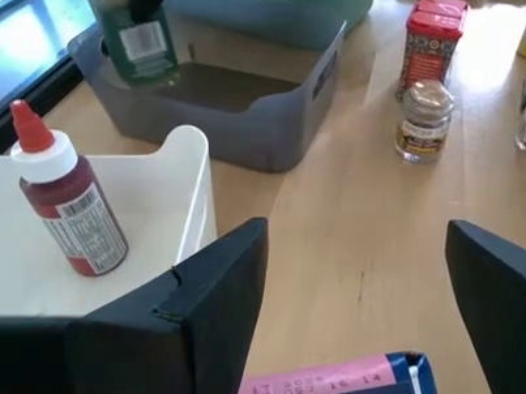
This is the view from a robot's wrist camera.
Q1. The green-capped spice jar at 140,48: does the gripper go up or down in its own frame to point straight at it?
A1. Up.

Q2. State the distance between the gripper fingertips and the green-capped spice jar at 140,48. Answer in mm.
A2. 261 mm.

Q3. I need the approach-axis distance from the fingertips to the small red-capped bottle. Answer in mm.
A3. 105 mm.

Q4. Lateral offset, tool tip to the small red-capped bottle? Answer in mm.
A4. 145 mm left.

